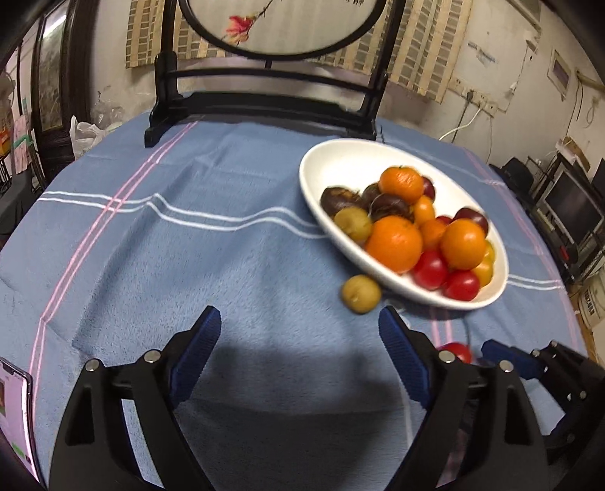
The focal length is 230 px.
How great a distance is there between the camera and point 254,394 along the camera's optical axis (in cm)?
11.1

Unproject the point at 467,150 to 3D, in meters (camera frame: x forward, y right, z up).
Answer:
(0.530, 0.521, 0.302)

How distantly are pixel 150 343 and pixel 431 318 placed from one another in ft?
0.671

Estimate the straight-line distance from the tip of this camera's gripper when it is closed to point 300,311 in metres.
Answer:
0.020

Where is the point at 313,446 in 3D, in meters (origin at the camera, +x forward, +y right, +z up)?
(0.094, 0.008, -0.110)

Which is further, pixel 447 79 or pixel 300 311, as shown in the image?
pixel 447 79

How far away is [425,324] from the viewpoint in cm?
15.7

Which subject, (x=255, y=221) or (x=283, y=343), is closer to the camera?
(x=283, y=343)

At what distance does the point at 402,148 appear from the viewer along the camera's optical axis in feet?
1.320

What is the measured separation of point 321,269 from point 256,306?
2.27 inches

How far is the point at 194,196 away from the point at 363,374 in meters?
0.209

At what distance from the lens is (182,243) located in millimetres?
169

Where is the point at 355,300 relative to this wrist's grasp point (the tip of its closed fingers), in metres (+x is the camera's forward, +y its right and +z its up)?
(0.016, 0.037, 0.001)

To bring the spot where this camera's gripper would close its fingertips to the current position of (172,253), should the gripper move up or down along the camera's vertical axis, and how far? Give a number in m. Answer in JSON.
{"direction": "up", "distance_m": 0.031}

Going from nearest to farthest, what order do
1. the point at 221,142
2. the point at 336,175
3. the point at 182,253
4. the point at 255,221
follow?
the point at 182,253, the point at 255,221, the point at 336,175, the point at 221,142

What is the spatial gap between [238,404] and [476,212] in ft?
0.777

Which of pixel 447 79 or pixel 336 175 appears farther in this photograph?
pixel 447 79

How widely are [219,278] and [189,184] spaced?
124 mm

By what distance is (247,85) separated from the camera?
0.812m

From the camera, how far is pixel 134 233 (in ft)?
0.513

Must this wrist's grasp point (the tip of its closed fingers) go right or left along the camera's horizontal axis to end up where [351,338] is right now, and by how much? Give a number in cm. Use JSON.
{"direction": "right", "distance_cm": 3.5}

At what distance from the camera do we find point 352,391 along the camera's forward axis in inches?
4.71

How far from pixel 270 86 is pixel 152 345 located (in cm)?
104.5

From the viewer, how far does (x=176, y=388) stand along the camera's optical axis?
5.9 cm

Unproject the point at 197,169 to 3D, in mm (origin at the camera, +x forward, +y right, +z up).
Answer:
(236, -116, 91)

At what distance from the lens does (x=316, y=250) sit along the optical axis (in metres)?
0.186

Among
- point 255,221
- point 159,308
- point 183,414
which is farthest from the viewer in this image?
point 255,221
